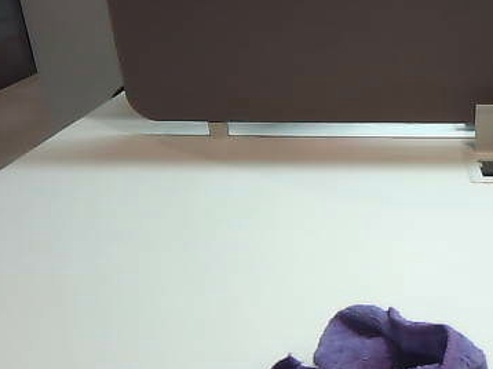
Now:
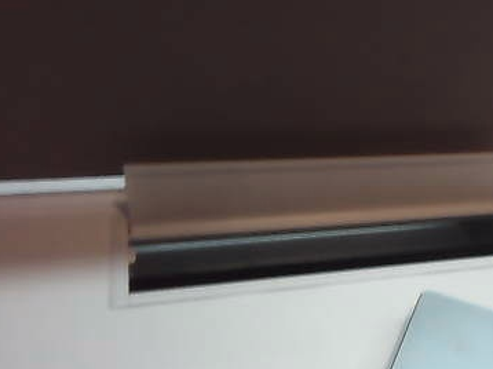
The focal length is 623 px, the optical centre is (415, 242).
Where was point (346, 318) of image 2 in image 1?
out of view
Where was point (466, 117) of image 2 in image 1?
out of view
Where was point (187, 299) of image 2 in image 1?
out of view
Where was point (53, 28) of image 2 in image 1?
[446, 3]
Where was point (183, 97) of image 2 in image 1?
out of view
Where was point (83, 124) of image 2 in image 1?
[451, 77]
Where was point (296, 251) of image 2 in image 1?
out of view
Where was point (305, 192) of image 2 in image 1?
out of view
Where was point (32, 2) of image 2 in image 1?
out of view
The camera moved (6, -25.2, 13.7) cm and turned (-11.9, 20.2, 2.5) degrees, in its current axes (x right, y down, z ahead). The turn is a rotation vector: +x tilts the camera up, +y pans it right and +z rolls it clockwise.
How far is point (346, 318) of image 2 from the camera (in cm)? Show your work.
Match in image 1: out of view, so can't triangulate
Depth by eye ≈ 52.1 cm
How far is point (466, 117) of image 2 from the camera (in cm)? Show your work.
Match in image 1: out of view, so can't triangulate
Depth by eye ≈ 67.4 cm
